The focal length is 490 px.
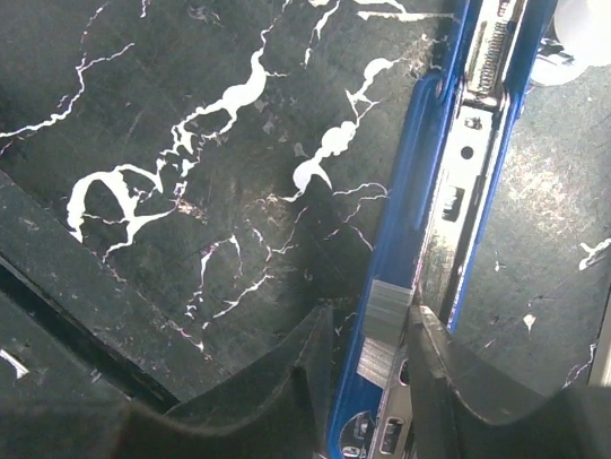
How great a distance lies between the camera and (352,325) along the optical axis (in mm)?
180

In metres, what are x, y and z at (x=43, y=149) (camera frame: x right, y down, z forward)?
(-0.087, -0.027, 0.177)

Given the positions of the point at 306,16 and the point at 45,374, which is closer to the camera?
the point at 306,16

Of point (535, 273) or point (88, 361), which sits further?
point (88, 361)

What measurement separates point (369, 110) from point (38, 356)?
155mm

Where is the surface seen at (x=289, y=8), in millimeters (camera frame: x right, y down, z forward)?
(-5, -71, 159)

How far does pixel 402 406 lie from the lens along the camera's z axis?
0.17m

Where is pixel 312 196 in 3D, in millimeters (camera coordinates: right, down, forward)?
(3, -12, 172)

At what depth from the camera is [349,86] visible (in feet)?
0.53

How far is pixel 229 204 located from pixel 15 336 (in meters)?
0.10

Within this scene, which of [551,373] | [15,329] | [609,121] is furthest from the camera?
[15,329]

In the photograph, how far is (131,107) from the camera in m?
0.17

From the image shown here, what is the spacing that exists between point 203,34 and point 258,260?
7.7cm

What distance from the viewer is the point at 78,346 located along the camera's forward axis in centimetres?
20.2

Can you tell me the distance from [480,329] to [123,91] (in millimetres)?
149

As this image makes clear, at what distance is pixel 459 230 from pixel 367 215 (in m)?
0.04

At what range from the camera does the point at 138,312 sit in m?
0.21

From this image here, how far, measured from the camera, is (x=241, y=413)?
0.266ft

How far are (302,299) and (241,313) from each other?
0.02 metres

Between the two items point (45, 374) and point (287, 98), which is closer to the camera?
point (287, 98)

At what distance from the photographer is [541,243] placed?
167 mm

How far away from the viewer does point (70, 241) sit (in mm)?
202

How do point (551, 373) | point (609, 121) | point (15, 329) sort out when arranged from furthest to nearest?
point (15, 329)
point (551, 373)
point (609, 121)
